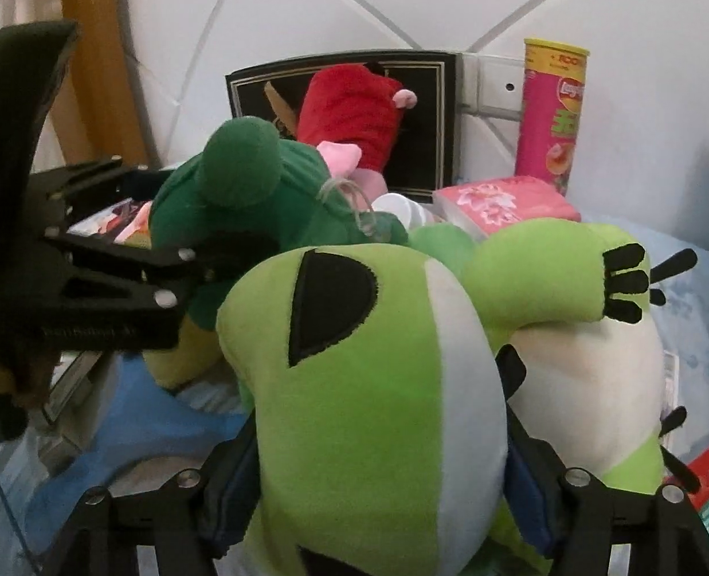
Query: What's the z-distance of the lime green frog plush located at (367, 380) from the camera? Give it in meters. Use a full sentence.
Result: In this image, the depth of the lime green frog plush located at (367, 380) is roughly 0.084 m.
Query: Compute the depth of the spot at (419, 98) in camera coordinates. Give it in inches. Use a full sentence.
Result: The camera is separated from the spot at (419, 98) by 12.7 in.
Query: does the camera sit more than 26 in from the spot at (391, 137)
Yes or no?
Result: No.
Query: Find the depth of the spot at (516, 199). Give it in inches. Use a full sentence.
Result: The distance between the lens and the spot at (516, 199) is 10.9 in.
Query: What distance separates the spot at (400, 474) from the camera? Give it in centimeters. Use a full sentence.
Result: The camera is separated from the spot at (400, 474) by 7.6 cm.
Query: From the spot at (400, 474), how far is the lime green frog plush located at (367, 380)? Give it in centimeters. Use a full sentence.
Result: The vector from the spot at (400, 474) to the lime green frog plush located at (367, 380) has a length of 2.5 cm.
